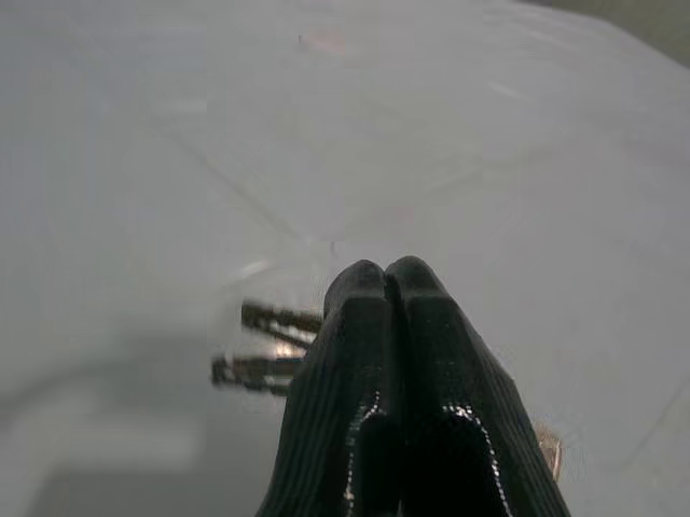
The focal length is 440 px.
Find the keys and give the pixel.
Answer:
(257,372)

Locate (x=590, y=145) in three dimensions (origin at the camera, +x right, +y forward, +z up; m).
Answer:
(0.148, 0.266, 0.064)

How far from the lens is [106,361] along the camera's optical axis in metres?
0.112

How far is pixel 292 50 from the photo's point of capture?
0.975 feet

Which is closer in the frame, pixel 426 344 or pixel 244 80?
pixel 426 344

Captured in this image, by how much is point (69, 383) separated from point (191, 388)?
0.094 ft

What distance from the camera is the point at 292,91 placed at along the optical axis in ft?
0.814

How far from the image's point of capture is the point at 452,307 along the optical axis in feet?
0.236

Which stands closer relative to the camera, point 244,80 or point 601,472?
point 601,472

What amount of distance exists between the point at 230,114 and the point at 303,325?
13.3cm

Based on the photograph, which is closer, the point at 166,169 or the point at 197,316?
the point at 197,316

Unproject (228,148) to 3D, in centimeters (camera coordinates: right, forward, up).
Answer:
(-5.1, 19.4, 4.6)

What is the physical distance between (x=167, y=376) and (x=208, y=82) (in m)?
0.179

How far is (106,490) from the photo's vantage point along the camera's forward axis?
0.092 metres

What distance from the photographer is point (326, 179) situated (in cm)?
18.9

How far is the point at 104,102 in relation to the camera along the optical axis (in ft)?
0.671

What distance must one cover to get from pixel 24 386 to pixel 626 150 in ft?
1.035

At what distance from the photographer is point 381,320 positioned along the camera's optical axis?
0.227 ft
